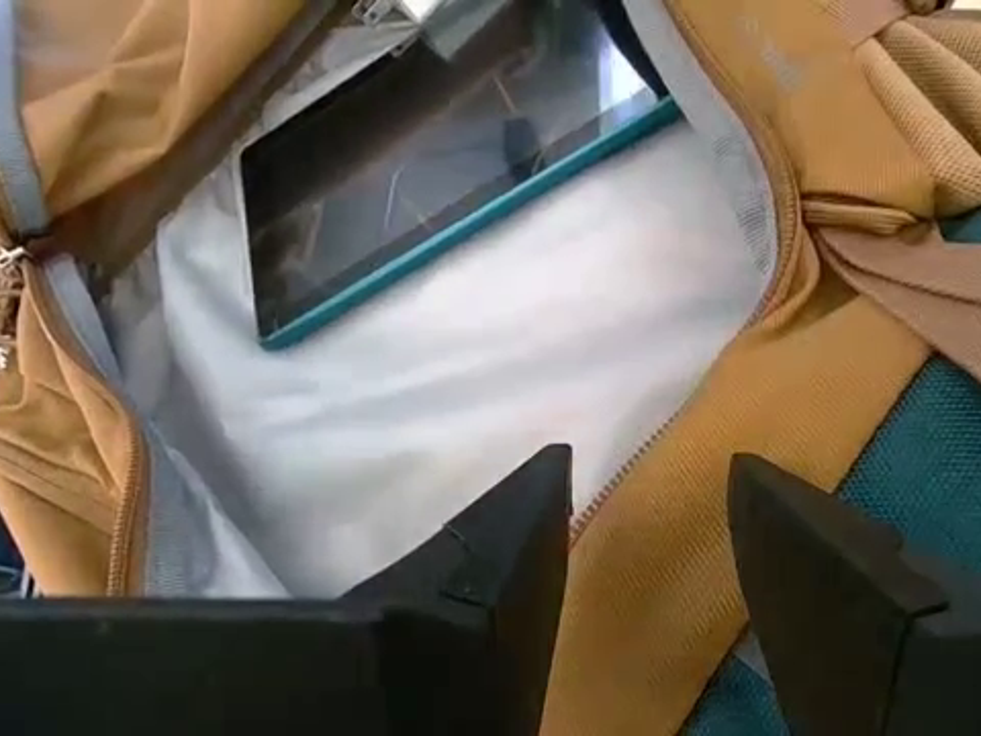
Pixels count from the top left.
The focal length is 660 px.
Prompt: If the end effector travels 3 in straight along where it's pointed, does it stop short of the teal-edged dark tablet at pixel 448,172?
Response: Yes

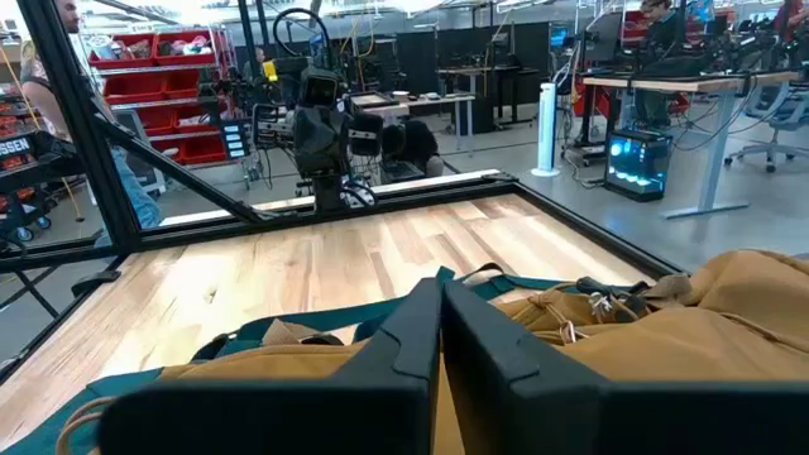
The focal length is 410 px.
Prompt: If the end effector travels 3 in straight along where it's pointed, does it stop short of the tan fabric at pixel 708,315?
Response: Yes

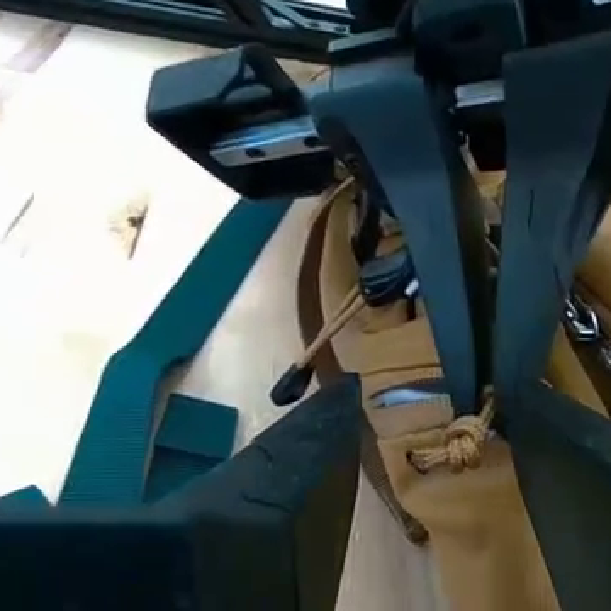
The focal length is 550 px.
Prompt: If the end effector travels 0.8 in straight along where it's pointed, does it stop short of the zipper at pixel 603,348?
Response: Yes

